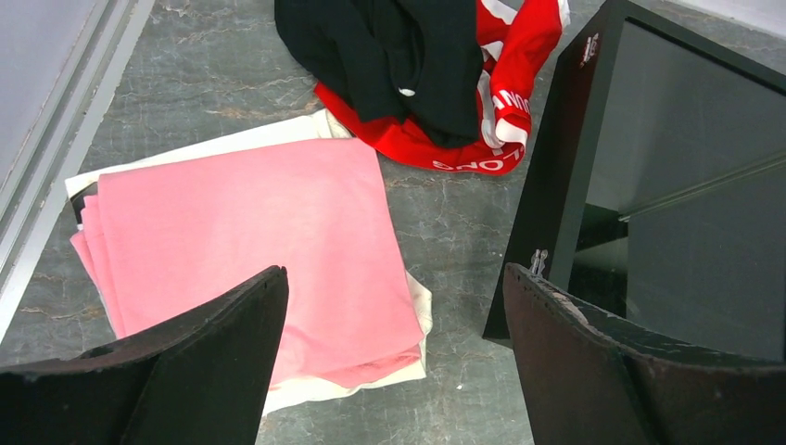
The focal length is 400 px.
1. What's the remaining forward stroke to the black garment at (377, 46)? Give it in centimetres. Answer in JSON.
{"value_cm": 27.8}
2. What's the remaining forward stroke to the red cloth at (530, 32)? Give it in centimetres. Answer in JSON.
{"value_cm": 31.5}
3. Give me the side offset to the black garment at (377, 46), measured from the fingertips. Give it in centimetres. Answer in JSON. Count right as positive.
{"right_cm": -1.6}
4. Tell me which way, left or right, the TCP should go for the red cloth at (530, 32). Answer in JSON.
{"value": "right"}
